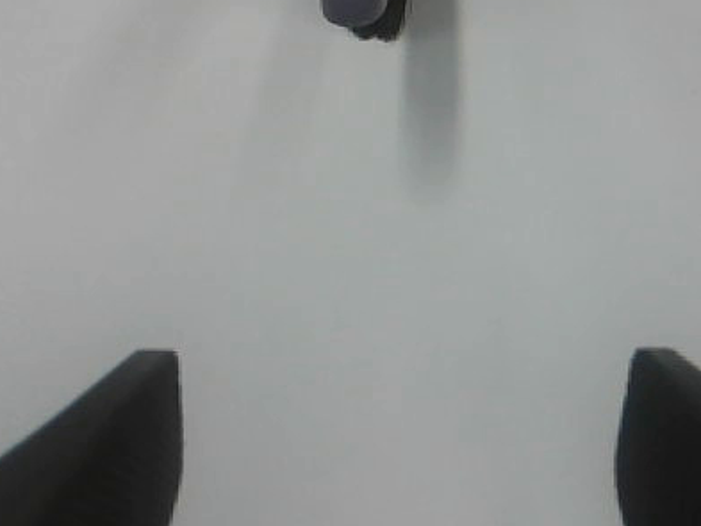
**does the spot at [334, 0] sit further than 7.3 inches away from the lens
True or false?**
True.

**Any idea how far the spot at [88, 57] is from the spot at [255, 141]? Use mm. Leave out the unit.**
113

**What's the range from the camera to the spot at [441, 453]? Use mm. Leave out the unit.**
362

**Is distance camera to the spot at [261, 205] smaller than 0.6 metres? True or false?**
True.

